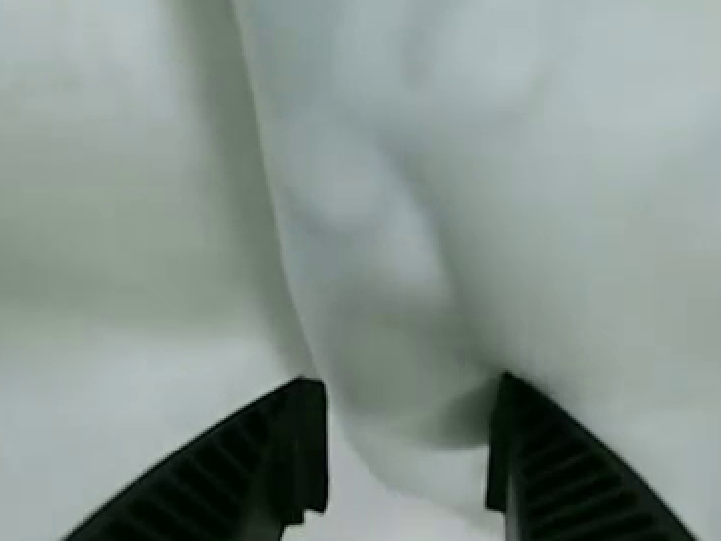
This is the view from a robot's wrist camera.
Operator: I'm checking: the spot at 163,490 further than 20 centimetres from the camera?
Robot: No.
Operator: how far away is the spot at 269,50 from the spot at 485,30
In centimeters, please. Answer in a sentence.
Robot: It comes to 2.9 centimetres.
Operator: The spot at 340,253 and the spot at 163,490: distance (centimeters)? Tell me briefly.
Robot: About 4.5 centimetres, straight-line.
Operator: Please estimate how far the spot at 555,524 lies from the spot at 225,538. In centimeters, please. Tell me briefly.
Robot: Roughly 3.7 centimetres.
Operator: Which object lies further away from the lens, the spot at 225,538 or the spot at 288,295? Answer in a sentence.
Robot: The more distant is the spot at 288,295.
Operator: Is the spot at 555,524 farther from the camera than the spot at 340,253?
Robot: No.
